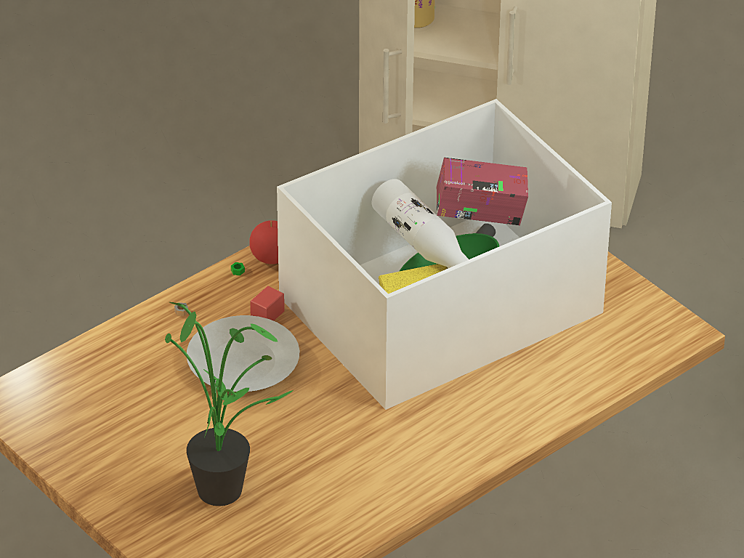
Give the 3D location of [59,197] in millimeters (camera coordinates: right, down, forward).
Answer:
(-636, -166, 5847)

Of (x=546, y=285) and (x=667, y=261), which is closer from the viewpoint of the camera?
(x=546, y=285)

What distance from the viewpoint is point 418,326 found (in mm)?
4190

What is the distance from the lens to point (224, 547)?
4045 mm

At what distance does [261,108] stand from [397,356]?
1949 mm

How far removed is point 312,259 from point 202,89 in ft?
6.215

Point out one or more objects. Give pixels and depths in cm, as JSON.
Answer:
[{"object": "nut", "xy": [237, 269], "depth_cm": 448.0}, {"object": "box", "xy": [482, 191], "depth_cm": 429.8}]

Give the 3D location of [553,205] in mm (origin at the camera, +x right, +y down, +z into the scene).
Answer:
(279, -112, 4422)

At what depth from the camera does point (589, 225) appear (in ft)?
14.046

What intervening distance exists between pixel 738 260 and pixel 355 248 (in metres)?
1.449

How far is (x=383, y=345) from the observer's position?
13.715 feet

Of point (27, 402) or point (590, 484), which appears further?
point (590, 484)

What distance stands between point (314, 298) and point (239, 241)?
1.428 meters

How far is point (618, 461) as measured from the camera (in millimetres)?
5280

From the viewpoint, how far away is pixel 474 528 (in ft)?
16.896

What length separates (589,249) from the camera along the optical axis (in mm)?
4314

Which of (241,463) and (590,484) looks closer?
(241,463)

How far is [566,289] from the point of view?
433.8 centimetres
